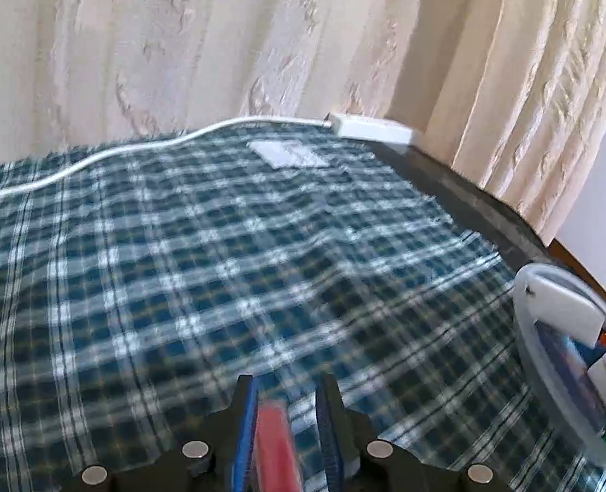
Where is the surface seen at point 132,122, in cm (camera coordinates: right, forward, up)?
(-20.8, 36.2, 16.3)

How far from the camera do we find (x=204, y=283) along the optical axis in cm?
21.0

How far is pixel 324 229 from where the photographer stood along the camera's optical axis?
274mm

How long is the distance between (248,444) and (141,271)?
0.534 feet

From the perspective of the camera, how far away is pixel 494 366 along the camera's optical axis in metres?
0.205

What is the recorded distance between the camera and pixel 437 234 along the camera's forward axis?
0.331m

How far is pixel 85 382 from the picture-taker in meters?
0.136

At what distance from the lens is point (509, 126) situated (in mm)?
560

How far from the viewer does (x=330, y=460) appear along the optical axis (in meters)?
0.077

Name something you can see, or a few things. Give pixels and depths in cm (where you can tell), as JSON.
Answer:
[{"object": "white paper label", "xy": [289, 155], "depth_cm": 40.4}, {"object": "slim lip gloss tube", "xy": [275, 447]}, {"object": "plaid cloth", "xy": [125, 289], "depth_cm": 19.1}, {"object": "white cable", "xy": [67, 171]}, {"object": "white power strip", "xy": [371, 128], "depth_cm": 52.9}]

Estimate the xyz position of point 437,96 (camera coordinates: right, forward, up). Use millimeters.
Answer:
(241, 528, 275)

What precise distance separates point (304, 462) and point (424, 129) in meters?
0.592

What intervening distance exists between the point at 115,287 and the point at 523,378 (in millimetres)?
301

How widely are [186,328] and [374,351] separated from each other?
4.46 inches

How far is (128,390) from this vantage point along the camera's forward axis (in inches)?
5.53

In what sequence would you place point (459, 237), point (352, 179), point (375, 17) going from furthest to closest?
1. point (375, 17)
2. point (352, 179)
3. point (459, 237)

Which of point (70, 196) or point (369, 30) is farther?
point (369, 30)

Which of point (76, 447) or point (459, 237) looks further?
point (459, 237)
